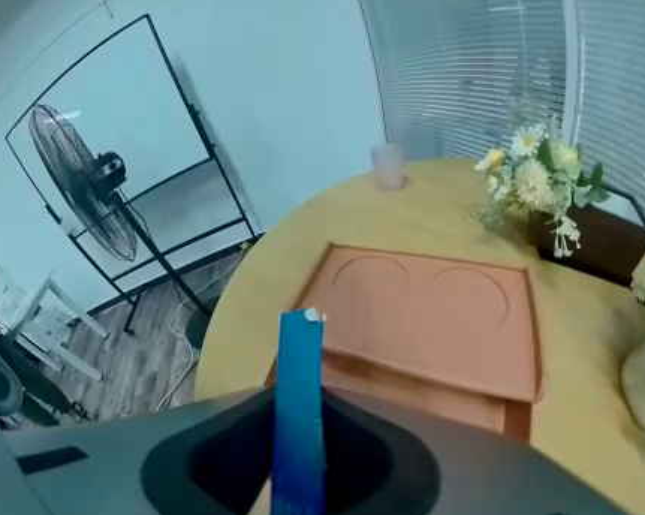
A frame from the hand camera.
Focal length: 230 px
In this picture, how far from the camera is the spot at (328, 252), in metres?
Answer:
0.310 metres
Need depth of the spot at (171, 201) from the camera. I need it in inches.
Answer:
62.8 inches
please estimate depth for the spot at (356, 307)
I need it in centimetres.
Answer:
24.4 centimetres
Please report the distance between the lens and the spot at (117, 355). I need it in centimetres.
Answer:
132.8 centimetres
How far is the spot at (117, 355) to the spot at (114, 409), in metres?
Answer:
0.513 metres
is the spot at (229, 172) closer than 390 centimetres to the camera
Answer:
yes
